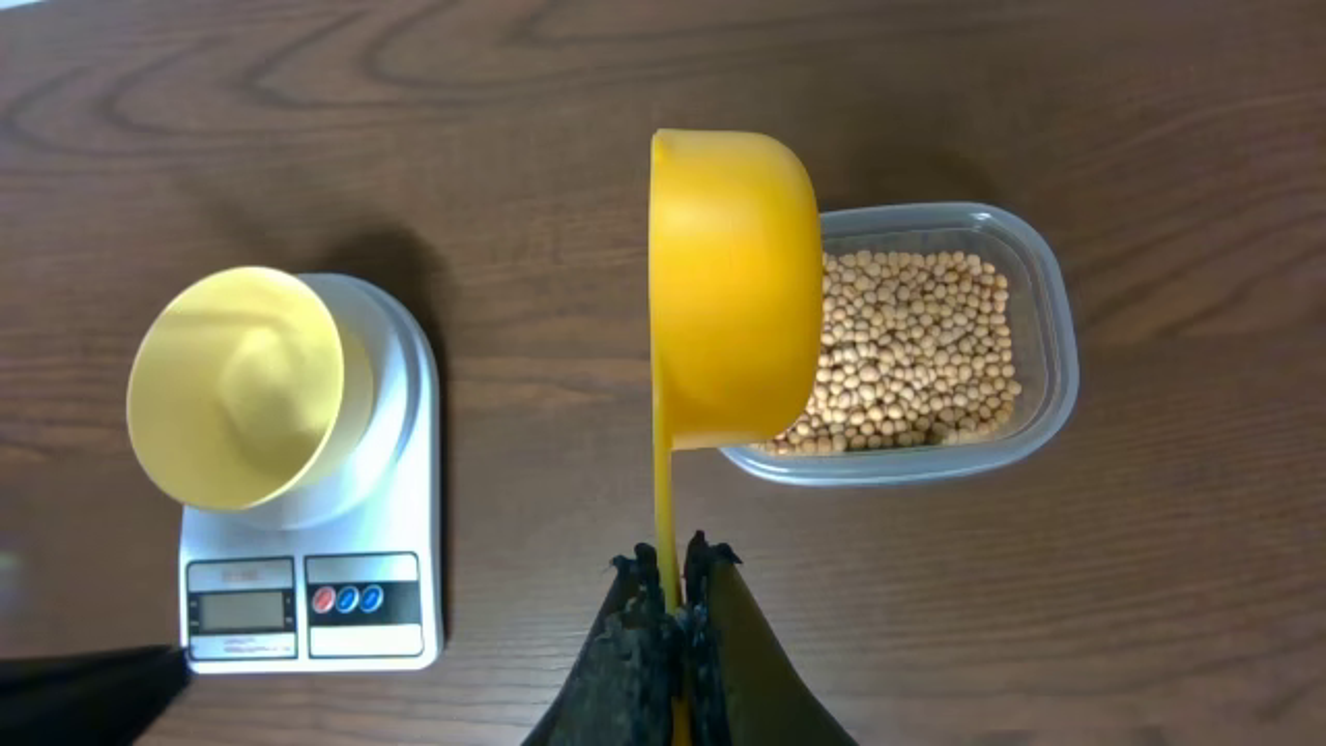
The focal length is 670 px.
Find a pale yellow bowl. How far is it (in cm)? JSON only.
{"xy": [235, 384], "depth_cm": 36.8}
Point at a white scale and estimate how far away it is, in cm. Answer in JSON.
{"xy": [405, 394], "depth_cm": 35.8}
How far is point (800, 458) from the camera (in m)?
0.288
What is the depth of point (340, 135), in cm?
43.8
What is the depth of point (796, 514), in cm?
34.9
